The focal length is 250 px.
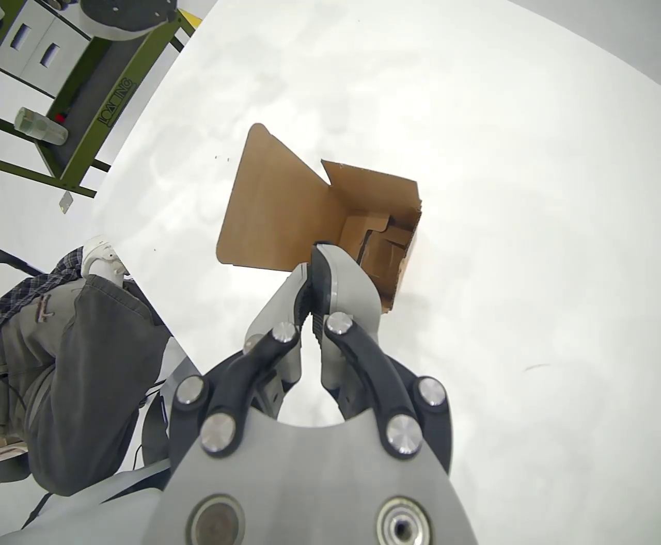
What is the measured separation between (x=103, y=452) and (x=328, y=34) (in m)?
0.715

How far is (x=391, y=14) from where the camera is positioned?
0.276 meters

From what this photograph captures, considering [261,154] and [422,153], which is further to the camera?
[422,153]

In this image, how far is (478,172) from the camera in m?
0.239

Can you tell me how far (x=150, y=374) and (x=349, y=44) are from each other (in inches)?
24.83

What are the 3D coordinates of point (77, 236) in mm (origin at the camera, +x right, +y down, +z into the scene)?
(-1359, -168, 1361)

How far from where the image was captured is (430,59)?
0.849 ft

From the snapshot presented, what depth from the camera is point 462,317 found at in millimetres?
239

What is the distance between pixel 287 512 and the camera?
0.151 feet

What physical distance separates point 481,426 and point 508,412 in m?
0.030

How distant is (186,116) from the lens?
1.237 feet

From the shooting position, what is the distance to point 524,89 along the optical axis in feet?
0.739

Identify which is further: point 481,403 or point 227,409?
point 481,403

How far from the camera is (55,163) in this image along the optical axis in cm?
72.3

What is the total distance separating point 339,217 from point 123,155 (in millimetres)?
424

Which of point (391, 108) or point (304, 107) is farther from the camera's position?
point (304, 107)

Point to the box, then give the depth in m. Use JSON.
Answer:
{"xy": [384, 239], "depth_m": 0.250}

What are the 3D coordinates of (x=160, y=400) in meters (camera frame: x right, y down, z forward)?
(-0.445, 0.386, 0.693)
